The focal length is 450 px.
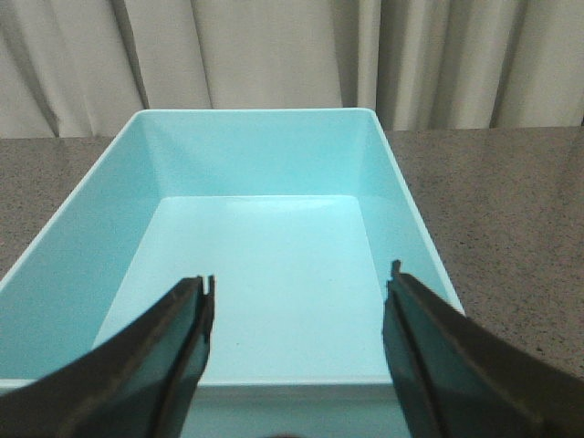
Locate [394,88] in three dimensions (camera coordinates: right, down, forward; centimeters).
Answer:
(14.9, -16.1, 65.5)

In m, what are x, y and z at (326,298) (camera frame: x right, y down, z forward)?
(0.027, 0.082, 0.365)

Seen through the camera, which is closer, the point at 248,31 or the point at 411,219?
the point at 411,219

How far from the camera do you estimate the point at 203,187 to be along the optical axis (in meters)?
0.493

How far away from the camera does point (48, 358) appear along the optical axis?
0.273 meters

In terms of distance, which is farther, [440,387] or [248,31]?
[248,31]

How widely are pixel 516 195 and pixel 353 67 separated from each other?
27.5 cm

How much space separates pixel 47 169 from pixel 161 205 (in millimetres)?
186

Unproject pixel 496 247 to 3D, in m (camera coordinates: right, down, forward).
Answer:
(0.192, 0.046, 0.423)

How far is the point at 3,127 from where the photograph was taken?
637 mm

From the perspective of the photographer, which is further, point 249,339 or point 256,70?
point 256,70

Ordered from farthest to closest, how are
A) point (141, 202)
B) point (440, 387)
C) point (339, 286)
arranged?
point (141, 202) → point (339, 286) → point (440, 387)

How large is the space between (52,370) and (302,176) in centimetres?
29.2

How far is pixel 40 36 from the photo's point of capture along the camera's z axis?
0.575 m

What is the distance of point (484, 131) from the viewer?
0.645 meters

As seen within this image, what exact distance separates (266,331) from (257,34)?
399mm

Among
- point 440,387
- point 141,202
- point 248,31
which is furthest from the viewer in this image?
point 248,31

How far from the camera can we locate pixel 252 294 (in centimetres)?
37.1

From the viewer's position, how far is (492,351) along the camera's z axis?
76 millimetres

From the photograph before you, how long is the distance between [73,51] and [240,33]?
21.1 cm

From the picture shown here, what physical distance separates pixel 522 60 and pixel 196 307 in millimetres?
680

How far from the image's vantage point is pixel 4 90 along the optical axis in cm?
60.5

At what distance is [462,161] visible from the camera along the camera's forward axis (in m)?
0.569
